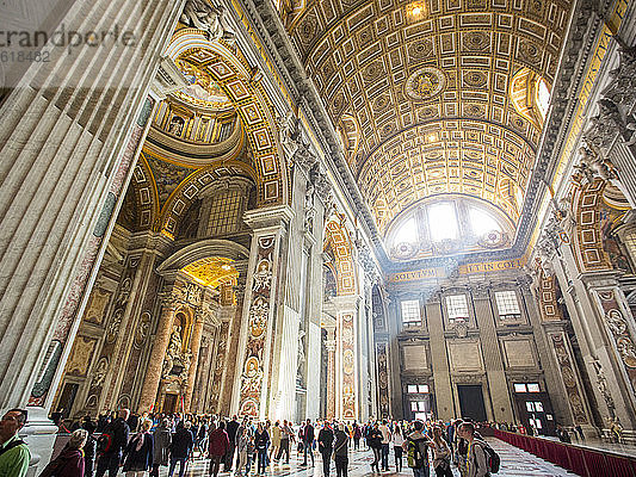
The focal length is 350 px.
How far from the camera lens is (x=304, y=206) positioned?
1053 cm

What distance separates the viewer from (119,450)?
4.37m

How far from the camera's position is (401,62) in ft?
47.0

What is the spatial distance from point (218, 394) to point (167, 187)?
8.13 m

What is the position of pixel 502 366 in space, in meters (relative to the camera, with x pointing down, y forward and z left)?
(7.11, 19.29, -10.24)

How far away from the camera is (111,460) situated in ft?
14.3

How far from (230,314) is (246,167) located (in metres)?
6.93

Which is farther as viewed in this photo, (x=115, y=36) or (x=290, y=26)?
(x=290, y=26)

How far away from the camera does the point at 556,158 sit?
42.7 feet

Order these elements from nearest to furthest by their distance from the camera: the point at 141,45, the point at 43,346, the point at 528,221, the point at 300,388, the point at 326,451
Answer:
1. the point at 43,346
2. the point at 141,45
3. the point at 326,451
4. the point at 300,388
5. the point at 528,221

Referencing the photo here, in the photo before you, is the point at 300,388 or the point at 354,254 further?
the point at 354,254

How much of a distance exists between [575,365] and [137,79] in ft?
70.2

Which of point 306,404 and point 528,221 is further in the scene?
point 528,221

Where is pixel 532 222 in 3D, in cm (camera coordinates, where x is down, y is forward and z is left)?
(-80, 1746, -1077)

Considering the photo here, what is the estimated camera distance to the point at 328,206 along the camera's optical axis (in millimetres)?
12725

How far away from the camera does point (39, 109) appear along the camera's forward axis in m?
3.19

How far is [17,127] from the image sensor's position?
3.01 m

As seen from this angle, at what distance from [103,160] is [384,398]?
1977cm

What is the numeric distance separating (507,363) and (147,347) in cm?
1836

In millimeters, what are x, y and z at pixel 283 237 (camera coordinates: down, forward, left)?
(-14, 9302, 922)

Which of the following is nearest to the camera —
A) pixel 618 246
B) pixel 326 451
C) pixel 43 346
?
pixel 43 346

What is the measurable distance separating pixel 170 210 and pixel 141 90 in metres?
8.48

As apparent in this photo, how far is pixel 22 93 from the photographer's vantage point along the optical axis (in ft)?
10.1
